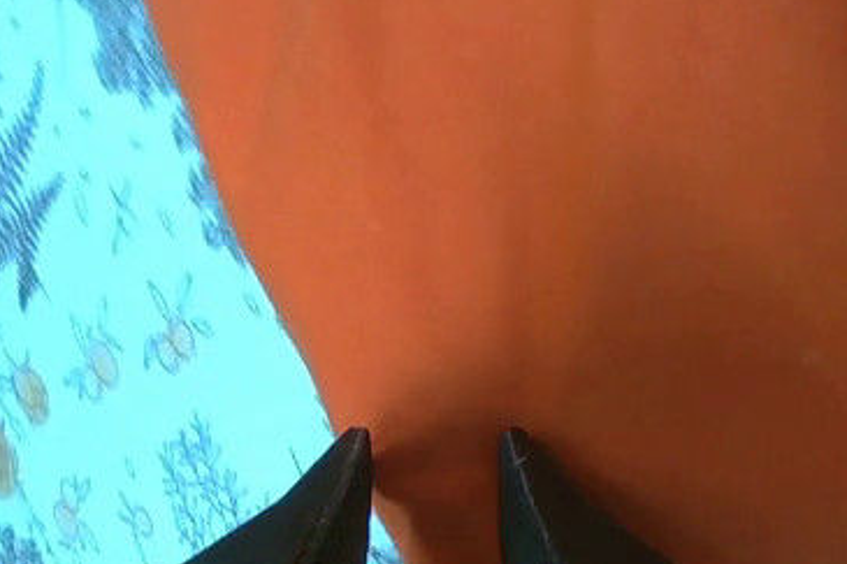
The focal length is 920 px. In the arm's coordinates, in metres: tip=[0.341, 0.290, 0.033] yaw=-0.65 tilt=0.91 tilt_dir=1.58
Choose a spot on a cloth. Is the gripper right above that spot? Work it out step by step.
Cloth: at (697, 114)
Going straight down, the gripper lands at: (442, 444)
Gap right in the picture ≈ 0.039 m
Gap up in the picture ≈ 0.052 m
Picture right, in the arm's axes = (cos(yaw), sin(yaw)) = (cos(-0.65), sin(-0.65)) = (0.796, -0.605)
Picture up, in the arm's axes = (-sin(yaw), cos(yaw)) = (0.605, 0.796)
Move = gap right × picture right + gap up × picture up = 0.039 × (0.796, -0.605) + 0.052 × (0.605, 0.796) = (0.063, 0.018) m
Goal = tip + move = (0.341, 0.290) + (0.063, 0.018) = (0.404, 0.308) m
Distance to move = √(0.063² + 0.018²) = 0.066 m
Lined up (within 0.02 m)? 0.066 ≥ 0.02, so no
